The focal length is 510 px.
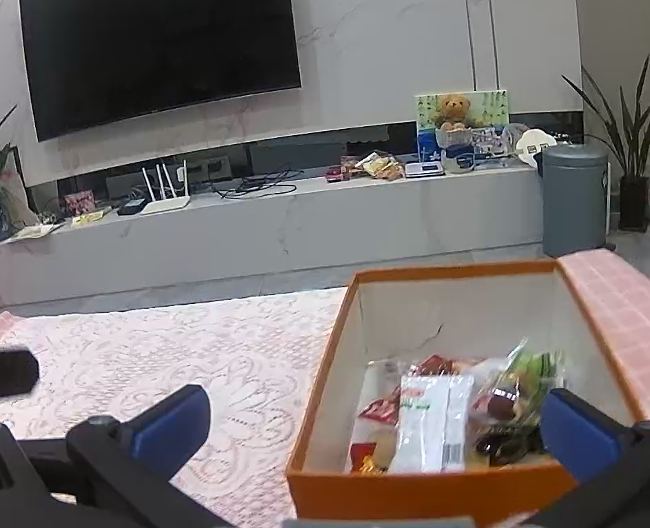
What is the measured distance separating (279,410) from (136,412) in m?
0.165

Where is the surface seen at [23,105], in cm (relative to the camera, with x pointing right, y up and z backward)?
(-137.4, 70.7, -195.5)

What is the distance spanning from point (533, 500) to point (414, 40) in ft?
6.253

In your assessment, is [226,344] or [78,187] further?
[78,187]

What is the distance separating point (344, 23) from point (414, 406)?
69.76 inches

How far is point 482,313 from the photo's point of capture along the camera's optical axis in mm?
501

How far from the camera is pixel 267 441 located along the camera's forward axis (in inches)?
17.74

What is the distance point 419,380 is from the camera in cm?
42.2

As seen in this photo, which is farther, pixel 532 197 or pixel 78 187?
pixel 78 187

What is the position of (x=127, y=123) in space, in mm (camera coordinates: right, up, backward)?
(-841, 588, -2005)

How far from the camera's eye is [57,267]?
1.979 metres

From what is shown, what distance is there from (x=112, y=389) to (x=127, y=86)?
164.6 cm

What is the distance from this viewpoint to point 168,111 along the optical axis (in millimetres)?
1983

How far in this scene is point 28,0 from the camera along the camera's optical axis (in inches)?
67.88

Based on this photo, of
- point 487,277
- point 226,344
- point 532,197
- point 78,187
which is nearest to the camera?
point 487,277

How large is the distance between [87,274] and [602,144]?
2.190 m

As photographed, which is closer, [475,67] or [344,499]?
[344,499]

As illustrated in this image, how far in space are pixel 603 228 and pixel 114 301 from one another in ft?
6.130

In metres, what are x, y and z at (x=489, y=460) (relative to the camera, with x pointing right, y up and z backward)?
(0.119, -0.145, -0.347)

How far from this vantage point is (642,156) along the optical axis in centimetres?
174.5

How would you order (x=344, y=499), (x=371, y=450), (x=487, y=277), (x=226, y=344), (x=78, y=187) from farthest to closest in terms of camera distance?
(x=78, y=187), (x=226, y=344), (x=487, y=277), (x=371, y=450), (x=344, y=499)

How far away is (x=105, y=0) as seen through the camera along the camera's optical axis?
1.737 m

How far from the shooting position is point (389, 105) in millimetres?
1950
